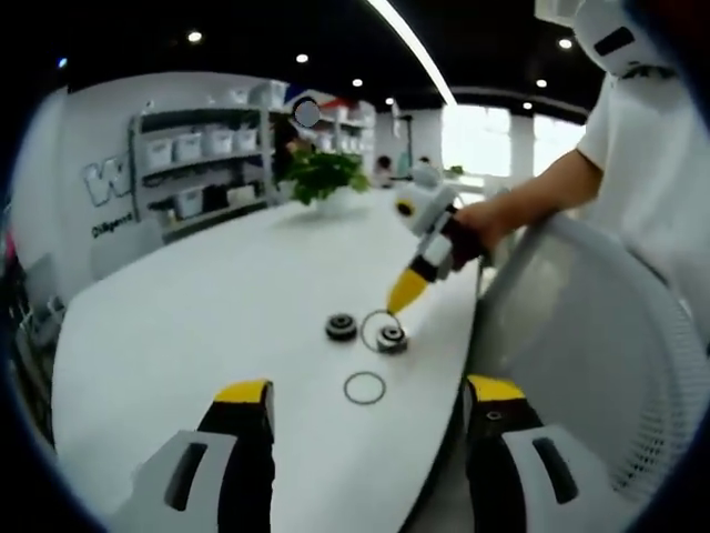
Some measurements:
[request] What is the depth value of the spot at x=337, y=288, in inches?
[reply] It's roughly 16.9 inches from the lens.
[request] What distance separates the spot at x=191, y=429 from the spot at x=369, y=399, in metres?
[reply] 0.201 metres or so.
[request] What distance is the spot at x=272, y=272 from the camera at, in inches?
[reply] It's 19.7 inches away.
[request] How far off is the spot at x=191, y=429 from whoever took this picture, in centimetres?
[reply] It's 15.8 centimetres away.
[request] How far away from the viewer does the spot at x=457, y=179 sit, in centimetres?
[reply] It's 385.7 centimetres away.
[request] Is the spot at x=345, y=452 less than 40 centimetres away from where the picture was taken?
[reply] Yes.
